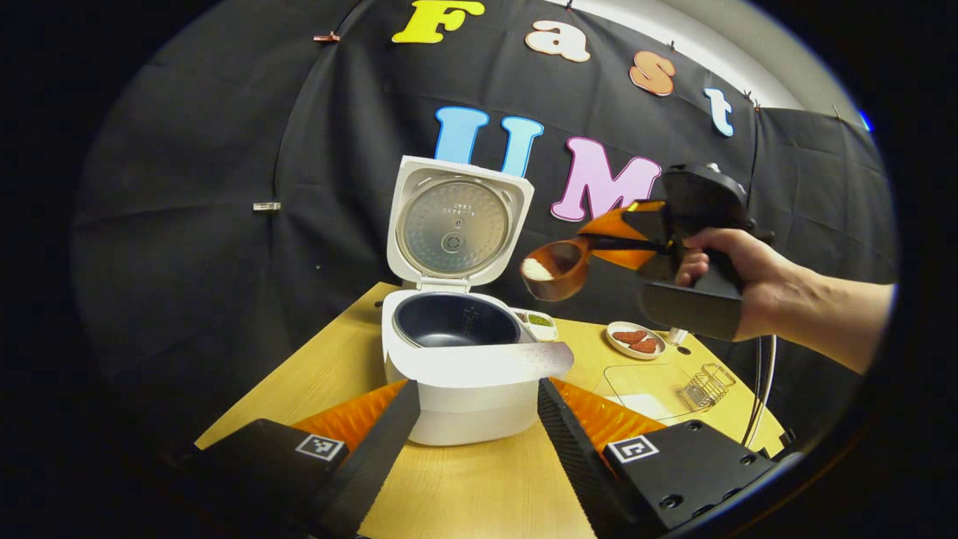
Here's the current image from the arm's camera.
The open rice cooker at 468,356 appears at a camera distance of twenty-nine centimetres.
The segment joining the dark inner pot at 450,321 and the raised lid at 457,222 has a length of twenty-two centimetres.
The real-world width of the raised lid at 457,222 is close to twenty-three centimetres.
